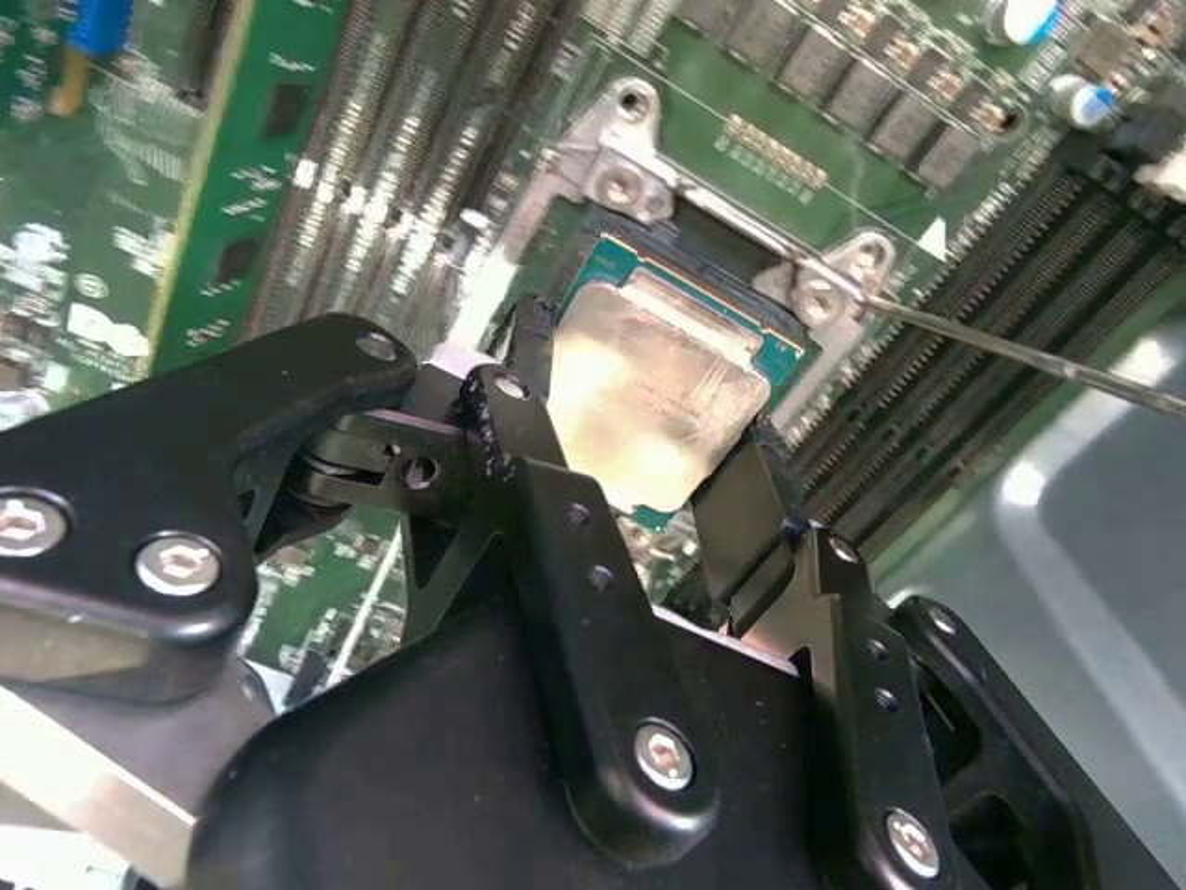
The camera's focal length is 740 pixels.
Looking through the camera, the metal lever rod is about 4.0 inches away.
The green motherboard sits 4.4 inches from the camera.
